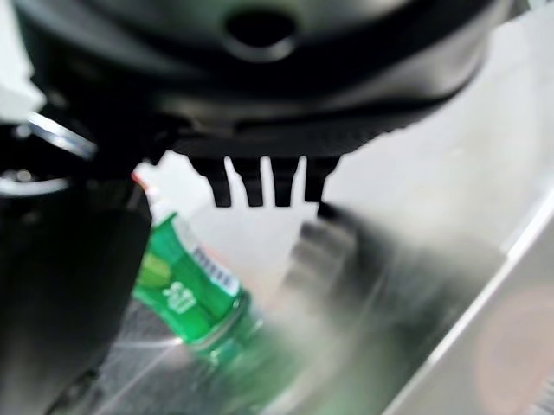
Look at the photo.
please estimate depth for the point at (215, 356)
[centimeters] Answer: That's 14.8 cm.
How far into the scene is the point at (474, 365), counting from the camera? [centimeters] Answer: It's roughly 10.1 cm from the lens.
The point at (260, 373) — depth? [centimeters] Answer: It's about 13.8 cm away.
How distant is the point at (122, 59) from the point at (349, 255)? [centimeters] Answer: 14.4 cm
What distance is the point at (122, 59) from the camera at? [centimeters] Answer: Roughly 5.0 cm.
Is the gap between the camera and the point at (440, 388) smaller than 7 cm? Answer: No.
